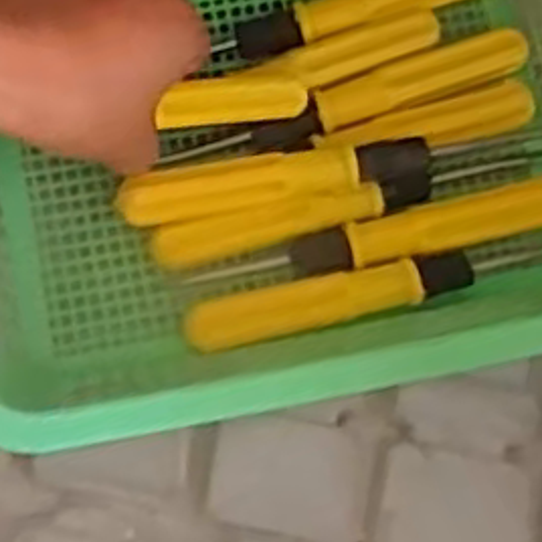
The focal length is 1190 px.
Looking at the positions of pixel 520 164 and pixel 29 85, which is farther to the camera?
pixel 520 164

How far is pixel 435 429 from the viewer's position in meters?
0.49

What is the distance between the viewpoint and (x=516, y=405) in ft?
1.63

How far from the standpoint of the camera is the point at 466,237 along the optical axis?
493 mm

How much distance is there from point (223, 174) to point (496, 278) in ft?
0.40

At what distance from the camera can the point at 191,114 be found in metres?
0.47

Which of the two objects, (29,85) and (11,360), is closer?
(29,85)

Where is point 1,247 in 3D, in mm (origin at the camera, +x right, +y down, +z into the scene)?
(-107, -9, 470)

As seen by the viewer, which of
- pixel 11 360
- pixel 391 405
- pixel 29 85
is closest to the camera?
pixel 29 85

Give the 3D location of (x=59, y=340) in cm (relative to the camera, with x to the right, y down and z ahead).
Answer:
(-8.5, 2.8, 48.0)

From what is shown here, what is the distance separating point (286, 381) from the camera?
42.0 centimetres

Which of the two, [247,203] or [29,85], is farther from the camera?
[247,203]

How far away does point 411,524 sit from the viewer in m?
0.49

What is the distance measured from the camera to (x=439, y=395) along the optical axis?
498 mm

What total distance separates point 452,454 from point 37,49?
0.782 ft

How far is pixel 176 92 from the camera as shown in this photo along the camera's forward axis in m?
0.47

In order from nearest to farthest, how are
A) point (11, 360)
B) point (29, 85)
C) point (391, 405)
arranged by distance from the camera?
point (29, 85) → point (11, 360) → point (391, 405)

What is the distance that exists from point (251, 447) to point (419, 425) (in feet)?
0.23

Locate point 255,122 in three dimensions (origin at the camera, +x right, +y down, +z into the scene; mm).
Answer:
(-6, -62, 492)

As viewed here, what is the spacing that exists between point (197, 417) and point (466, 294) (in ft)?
0.46

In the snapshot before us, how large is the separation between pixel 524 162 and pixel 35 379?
0.737ft

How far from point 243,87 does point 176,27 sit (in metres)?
0.07

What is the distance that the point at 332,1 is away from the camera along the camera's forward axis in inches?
19.91
